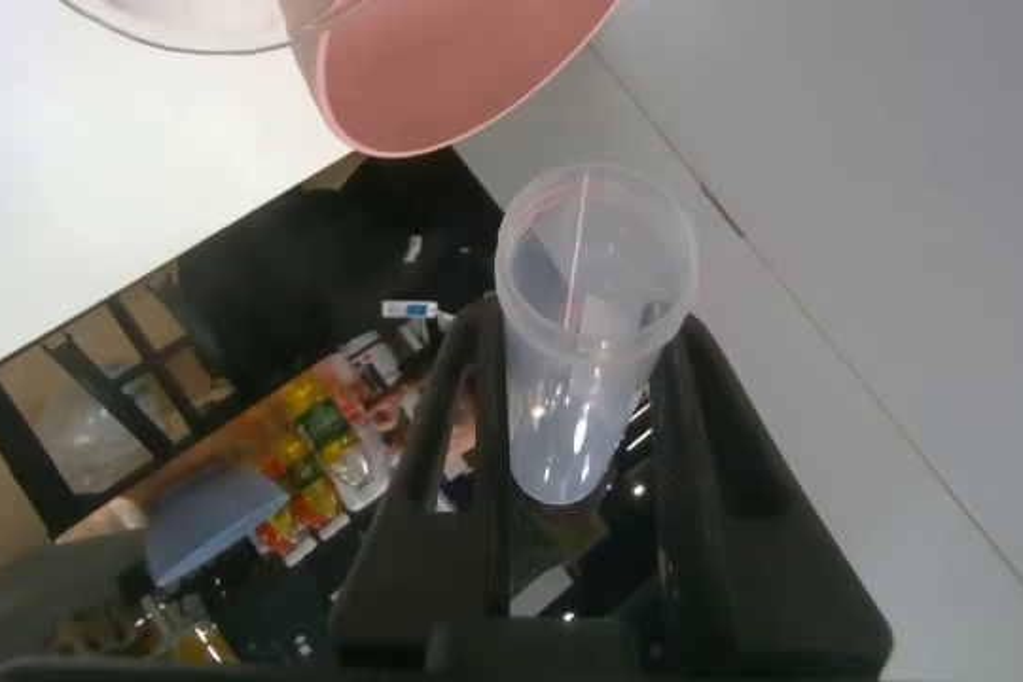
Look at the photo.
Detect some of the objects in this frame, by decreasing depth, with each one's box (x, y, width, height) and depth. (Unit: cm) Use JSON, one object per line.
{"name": "plastic bottle", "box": [284, 375, 87, 114], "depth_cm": 90.3}
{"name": "pink cup", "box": [280, 0, 339, 157], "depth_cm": 25.4}

